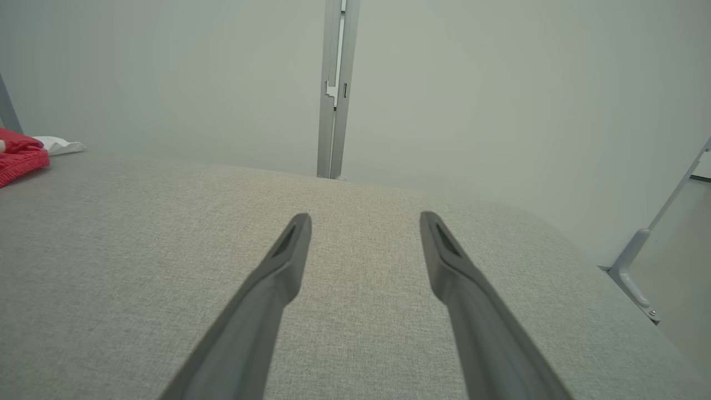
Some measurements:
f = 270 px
> need distance the point at (254, 231) to the metal bracket located at (629, 253)
A. 30 cm B. 118 cm C. 15 cm D. 60 cm
B.
> What's the distance from my viewpoint to the point at (144, 50)?
A. 62 cm B. 203 cm C. 93 cm D. 137 cm
A.
> Distance of the point at (320, 221) relative to the point at (518, 193)?
A. 37 cm B. 67 cm
B.
> Note to self: check how much farther the metal bracket located at (629, 253) is from the camera than the point at (625, 159).
A. 7 cm B. 35 cm C. 16 cm D. 3 cm
C.
> Distance of the point at (254, 231) from the lens?
A. 16 cm B. 32 cm
B.
> Need the farther of the point at (50, 190) and the point at (606, 382) from the camera.
A. the point at (50, 190) B. the point at (606, 382)
A.
